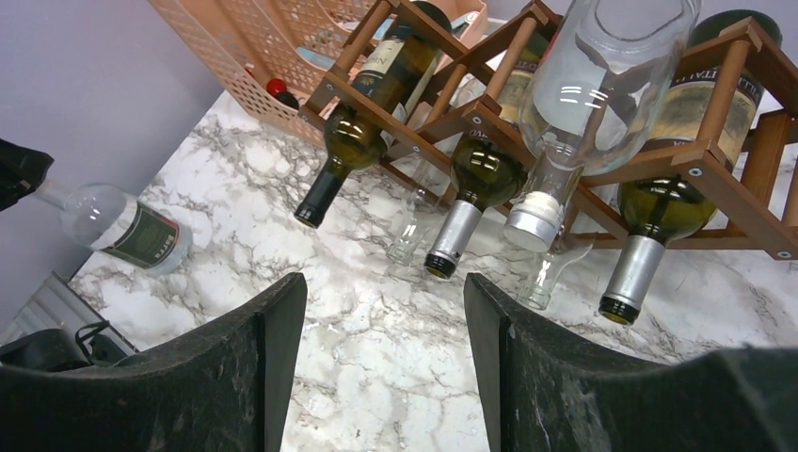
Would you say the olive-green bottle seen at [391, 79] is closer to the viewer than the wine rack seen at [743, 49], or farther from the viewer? farther
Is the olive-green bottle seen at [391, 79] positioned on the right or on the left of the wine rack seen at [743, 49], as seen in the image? left
